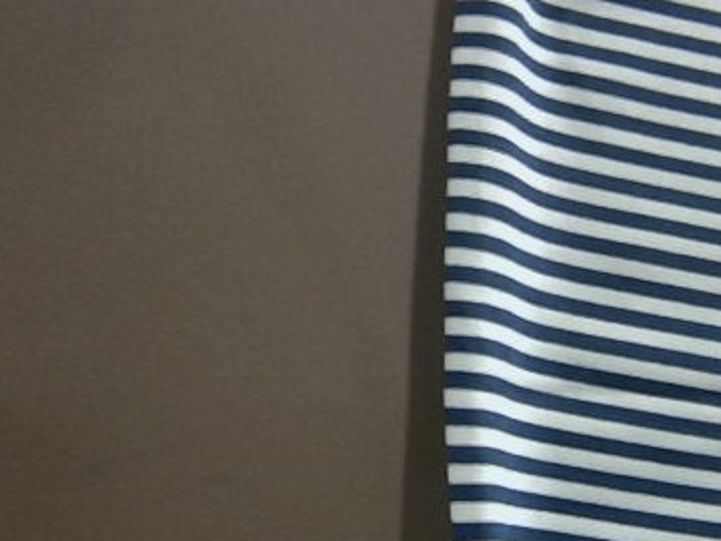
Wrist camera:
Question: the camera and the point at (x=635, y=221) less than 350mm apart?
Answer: yes

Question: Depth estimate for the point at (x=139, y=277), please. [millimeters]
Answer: Looks like 174mm.

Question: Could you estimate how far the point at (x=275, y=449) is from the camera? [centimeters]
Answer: Close to 17cm.

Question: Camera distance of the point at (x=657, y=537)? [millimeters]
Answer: Estimated at 169mm.

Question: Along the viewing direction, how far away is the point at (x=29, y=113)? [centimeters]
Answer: I'd estimate 18cm.

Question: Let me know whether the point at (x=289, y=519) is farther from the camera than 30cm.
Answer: no

